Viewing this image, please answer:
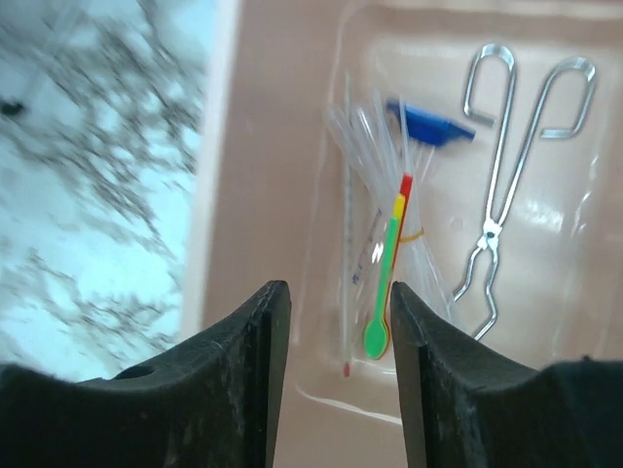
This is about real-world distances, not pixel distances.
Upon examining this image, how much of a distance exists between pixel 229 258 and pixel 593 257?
0.217m

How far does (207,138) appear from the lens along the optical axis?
178 millimetres

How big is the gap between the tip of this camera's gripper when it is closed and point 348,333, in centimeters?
17.6

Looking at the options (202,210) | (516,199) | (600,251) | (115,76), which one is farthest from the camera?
(115,76)

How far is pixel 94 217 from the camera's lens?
0.388 meters

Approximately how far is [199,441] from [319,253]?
0.725ft

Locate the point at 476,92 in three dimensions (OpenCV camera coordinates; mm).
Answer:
(109, -93, 268)

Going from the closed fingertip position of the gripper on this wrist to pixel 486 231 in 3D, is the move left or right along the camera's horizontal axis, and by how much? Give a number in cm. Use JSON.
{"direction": "right", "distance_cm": 10.7}

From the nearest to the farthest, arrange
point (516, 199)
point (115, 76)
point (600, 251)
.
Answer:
point (600, 251) → point (516, 199) → point (115, 76)

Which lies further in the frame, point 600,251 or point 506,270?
point 506,270

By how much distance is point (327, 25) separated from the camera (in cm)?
23.8

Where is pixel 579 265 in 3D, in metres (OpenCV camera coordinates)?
(0.171, 0.020, 0.252)

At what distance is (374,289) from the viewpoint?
0.975ft

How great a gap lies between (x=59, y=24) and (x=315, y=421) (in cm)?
38.8

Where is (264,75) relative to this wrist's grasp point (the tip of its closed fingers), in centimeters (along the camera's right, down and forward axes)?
(-3.1, -9.1, 4.5)

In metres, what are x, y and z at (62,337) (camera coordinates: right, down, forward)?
(-0.229, 0.096, 0.411)

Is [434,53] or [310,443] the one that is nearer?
[310,443]

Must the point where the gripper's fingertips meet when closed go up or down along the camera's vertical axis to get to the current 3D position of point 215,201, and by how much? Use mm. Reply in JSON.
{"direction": "up", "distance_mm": 33}

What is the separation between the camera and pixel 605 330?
0.718 feet

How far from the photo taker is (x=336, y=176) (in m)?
0.281

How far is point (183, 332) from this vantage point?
0.617 feet

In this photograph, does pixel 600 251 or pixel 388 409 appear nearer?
pixel 600 251

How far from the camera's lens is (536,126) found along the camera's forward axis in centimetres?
25.7

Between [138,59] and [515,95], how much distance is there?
29.5 cm

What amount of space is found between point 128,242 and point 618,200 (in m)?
0.368

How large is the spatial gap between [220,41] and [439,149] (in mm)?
163

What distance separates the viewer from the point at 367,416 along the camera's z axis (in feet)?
0.874
